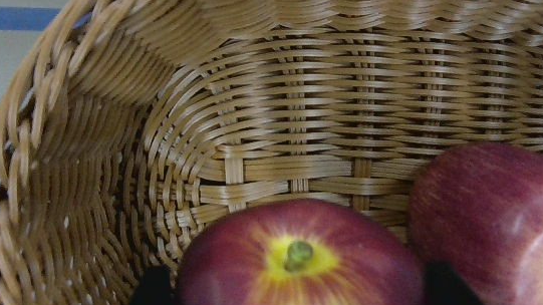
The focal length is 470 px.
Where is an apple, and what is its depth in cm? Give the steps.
Position in the image: (303, 275)
Opposite edges: (178, 274), (422, 274)
Size in the image = 422 − 178 = 244 px
Physical size ≈ 7.2 cm
Distance from the camera = focal length × physical size ÷ size in the image = 470 × 7.2 ÷ 244 = 13.9 cm
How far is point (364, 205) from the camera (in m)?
0.220
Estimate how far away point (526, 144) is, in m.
0.228
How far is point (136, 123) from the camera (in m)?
0.199
